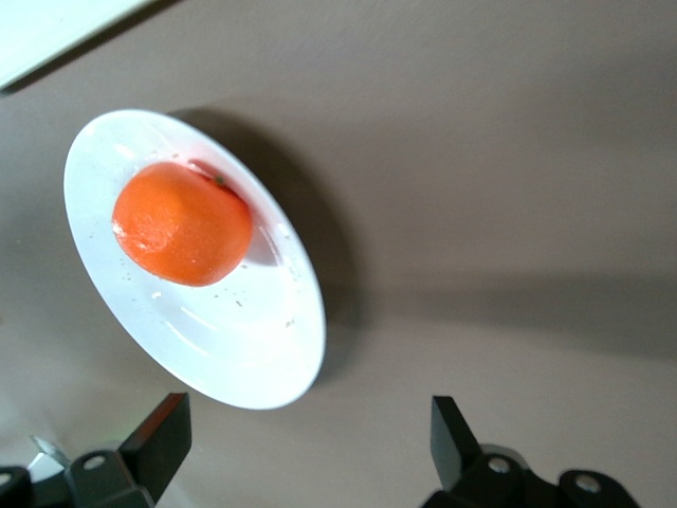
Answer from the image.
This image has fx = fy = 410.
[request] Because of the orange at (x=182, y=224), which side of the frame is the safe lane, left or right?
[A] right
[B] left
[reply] [A]
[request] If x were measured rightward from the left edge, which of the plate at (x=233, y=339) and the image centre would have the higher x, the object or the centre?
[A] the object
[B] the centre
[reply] [B]
